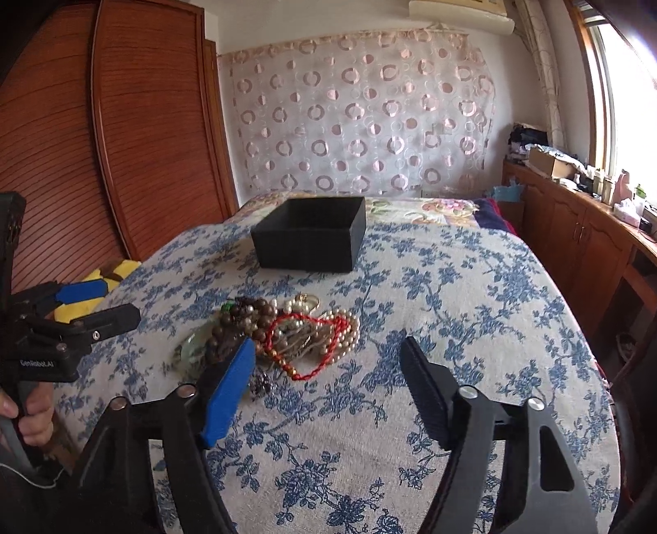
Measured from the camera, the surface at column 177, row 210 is 1042 mm away.
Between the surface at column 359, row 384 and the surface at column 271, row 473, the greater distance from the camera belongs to the surface at column 359, row 384.
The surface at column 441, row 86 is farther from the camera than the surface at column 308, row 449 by 1289 mm.
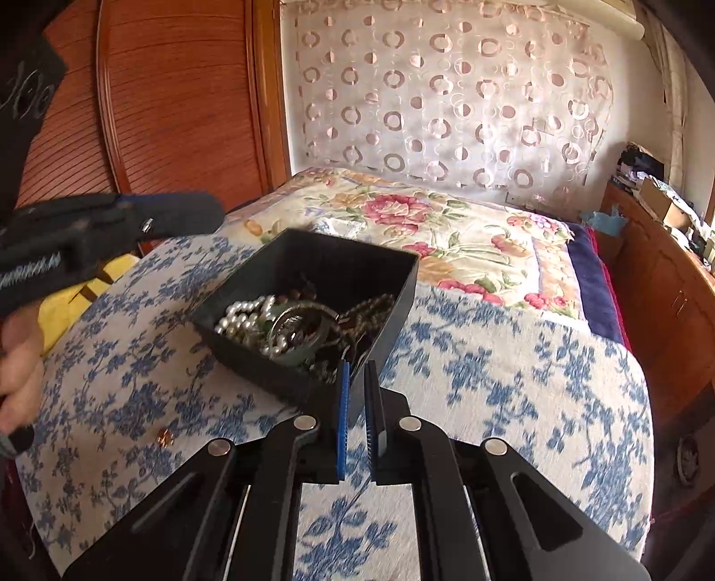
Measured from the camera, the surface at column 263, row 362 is 149 mm away.
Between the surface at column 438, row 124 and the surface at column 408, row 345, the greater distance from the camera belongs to the surface at column 438, row 124.
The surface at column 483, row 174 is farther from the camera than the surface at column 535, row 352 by 1433 mm.
